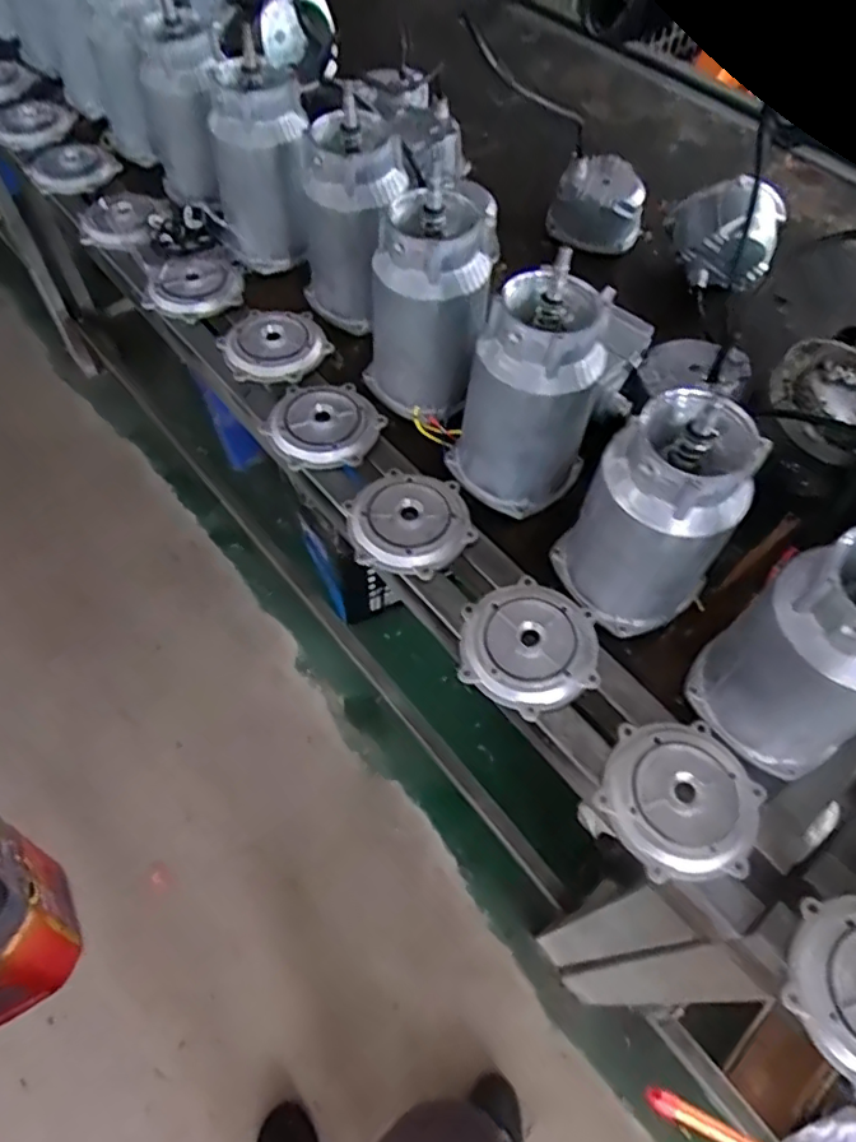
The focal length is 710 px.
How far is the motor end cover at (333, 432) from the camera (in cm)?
81.0
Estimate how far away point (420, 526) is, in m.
0.73
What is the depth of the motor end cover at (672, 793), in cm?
59.4
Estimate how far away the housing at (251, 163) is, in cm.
90.1
